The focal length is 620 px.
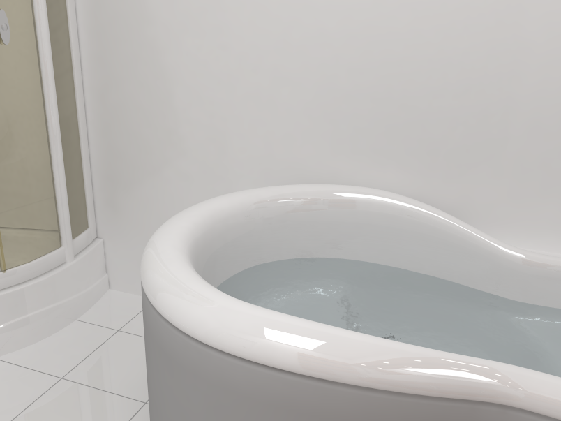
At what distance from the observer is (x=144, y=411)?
1.93 m

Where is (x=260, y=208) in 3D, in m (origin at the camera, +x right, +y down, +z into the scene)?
(-0.06, -0.01, 1.92)

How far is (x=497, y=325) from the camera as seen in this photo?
1.65m

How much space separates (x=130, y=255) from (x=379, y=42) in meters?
1.34

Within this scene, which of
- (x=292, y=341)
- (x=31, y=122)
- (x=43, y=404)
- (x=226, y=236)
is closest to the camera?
(x=292, y=341)

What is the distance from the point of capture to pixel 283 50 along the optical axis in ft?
6.75

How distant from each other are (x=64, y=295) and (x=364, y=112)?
1.32m

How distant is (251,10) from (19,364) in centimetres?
146

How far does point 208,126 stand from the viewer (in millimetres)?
2247

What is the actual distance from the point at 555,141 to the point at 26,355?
1904 millimetres

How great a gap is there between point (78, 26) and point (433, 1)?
129 centimetres

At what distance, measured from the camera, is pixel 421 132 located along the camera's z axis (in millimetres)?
1985

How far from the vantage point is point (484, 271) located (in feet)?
5.93

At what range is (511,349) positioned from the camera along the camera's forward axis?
5.06 feet

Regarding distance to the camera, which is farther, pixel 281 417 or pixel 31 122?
pixel 31 122

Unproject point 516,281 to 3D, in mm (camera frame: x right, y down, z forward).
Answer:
(665, 201, 1760)

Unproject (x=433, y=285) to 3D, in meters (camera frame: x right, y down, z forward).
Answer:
(0.46, 0.23, 1.86)

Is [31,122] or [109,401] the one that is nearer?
[109,401]

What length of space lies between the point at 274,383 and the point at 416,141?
107 cm

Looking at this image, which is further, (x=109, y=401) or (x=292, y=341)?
(x=109, y=401)

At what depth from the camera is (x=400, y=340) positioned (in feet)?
5.10

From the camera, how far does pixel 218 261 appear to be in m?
1.80

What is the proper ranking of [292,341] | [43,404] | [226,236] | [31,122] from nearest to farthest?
1. [292,341]
2. [226,236]
3. [43,404]
4. [31,122]
